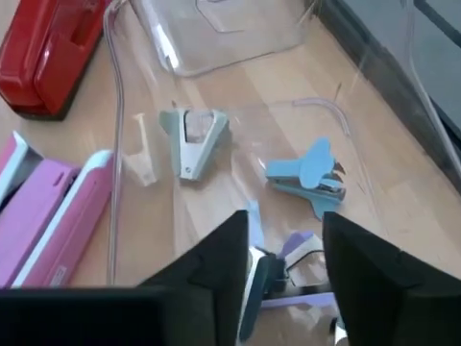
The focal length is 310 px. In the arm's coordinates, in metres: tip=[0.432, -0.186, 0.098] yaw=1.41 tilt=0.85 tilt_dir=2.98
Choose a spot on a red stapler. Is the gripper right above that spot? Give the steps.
Red stapler: pixel (49, 48)
Going straight down, the gripper lands at: (276, 270)
Gap right in the image ≈ -0.173 m
Gap up in the image ≈ 0.159 m
Image right, in the arm's axes = (cos(yaw), sin(yaw)) = (cos(1.41), sin(1.41)) = (0.160, 0.987)
Image up, in the arm's axes = (-sin(yaw), cos(yaw)) = (-0.987, 0.160)
Move = gap right × image right + gap up × image up = -0.173 × (0.160, 0.987) + 0.159 × (-0.987, 0.160) = (-0.185, -0.145) m
Target = tip + move = (0.432, -0.186) + (-0.185, -0.145) = (0.247, -0.331) m
Length of the move = √((-0.185)² + (-0.145)²) = 0.235 m
Lined up (within 0.02 m)? 0.235 ≥ 0.02, so no
